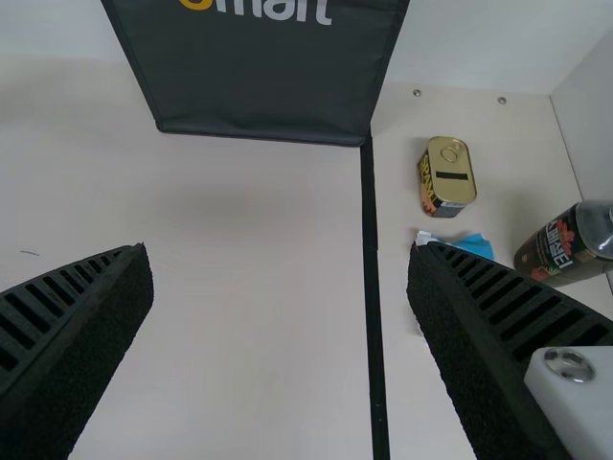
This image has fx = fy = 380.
Query: Exceeds 10cm in width: the can at x=443, y=168?
(A) No
(B) Yes
Result: (A)
Query: What size is the can at x=443, y=168 along its longest edge?
(A) 11cm
(B) 6cm
Result: (A)
Query: Please report the distance between the lens and the dark bottle.
(A) 26cm
(B) 38cm
(C) 18cm
Result: (B)
